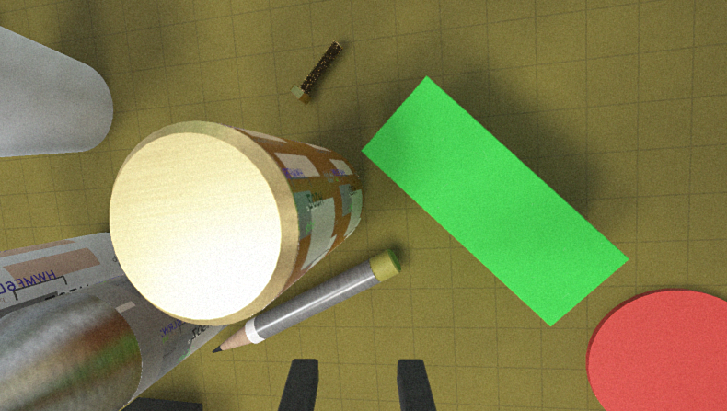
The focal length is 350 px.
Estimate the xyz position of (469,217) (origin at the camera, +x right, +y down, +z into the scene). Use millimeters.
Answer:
(49, 6, 161)

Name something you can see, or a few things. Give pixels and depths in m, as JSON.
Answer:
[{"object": "coaster", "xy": [675, 362], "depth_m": 0.196}, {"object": "block", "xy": [492, 202], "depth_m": 0.158}, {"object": "can", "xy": [227, 217], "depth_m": 0.106}, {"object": "marker", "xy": [316, 300], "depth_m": 0.217}, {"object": "bolt", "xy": [316, 74], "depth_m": 0.212}, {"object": "bottle", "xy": [77, 359], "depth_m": 0.122}]

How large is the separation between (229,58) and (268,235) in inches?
6.79

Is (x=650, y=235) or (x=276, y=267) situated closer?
(x=276, y=267)

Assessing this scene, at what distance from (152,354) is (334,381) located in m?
0.127

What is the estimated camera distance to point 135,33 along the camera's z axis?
0.239 metres

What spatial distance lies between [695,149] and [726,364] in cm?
12.1

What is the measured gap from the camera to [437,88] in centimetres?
15.8

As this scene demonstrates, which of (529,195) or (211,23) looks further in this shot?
(211,23)

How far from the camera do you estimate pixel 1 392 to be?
10.6 cm

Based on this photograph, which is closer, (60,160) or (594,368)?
(594,368)

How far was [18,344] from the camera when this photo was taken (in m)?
0.116

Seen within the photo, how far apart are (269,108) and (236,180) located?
0.137 m

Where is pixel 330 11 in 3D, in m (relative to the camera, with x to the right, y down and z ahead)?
(-0.020, -0.117, 0.215)

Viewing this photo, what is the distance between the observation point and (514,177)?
0.510 ft

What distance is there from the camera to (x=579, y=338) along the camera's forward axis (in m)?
0.207

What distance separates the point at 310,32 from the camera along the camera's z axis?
0.218 metres

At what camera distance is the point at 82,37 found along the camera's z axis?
0.809ft
